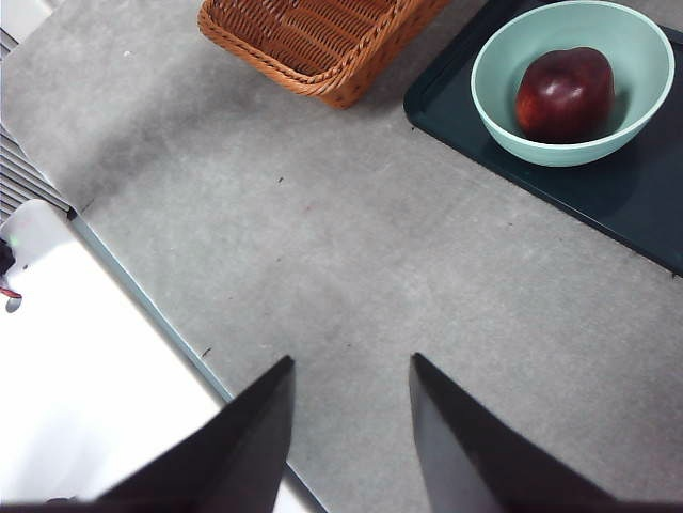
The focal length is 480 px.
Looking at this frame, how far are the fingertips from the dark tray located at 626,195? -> 282 mm
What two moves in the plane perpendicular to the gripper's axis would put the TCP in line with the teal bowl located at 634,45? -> right by 191 mm, up by 86 mm
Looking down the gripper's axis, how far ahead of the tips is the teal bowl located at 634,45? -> 248 mm
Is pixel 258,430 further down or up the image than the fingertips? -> down
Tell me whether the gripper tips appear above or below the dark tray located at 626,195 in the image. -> below
